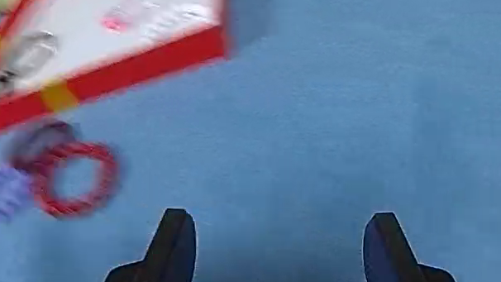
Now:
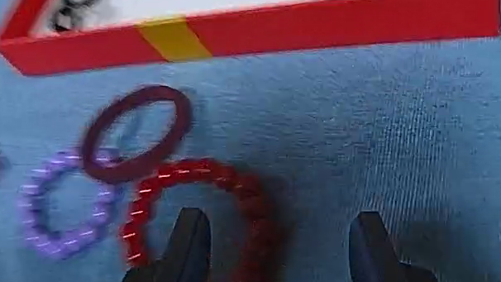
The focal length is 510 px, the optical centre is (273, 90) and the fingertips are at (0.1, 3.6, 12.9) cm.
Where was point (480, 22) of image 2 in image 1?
[212, 50]
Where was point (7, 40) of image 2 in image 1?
out of view
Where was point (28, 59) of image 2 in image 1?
out of view
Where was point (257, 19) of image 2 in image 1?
[101, 72]
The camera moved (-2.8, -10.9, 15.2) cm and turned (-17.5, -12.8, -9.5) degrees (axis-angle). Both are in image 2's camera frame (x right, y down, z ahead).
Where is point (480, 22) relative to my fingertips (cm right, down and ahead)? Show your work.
Match in image 1: (212, 50)
Lens distortion: significant, but it mostly cancels in the depth
With the camera's turn undone = (212, 50) rotated by (17.5, 12.8, 9.5) degrees = (348, -116)
Parallax in y = -116 - 22 = -138 px
Pixels from centre = -116 - 90 = -206 px
Depth = (focal length · move down - pixels from centre · move ahead) / parallax = (510 · (-10.9) - (-206) · 15.2) / (-138) = (-5559 - (-3131.2)) / (-138) = -2427.8 / (-138) = 17.6 cm
Right of the camera ≈ 7.6 cm
Down from the camera ≈ -2.5 cm
From the fingertips = (right, down, depth) - fingertips = (7.6, -2.5, 17.6) - (0.1, 3.6, 12.9) = (7.5, -6.1, 4.7) cm
Between the fingers? no
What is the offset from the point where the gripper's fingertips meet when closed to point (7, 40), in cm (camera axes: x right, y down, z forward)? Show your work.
Match in image 1: out of view, so can't triangulate
Depth ≈ 25.9 cm
Right of the camera ≈ -15.1 cm
Down from the camera ≈ -2.8 cm
From the fingertips = (right, down, depth) - fingertips = (-15.1, -2.8, 25.9) - (0.1, 3.6, 12.9) = (-15.2, -6.4, 13.0) cm
Between the fingers? no
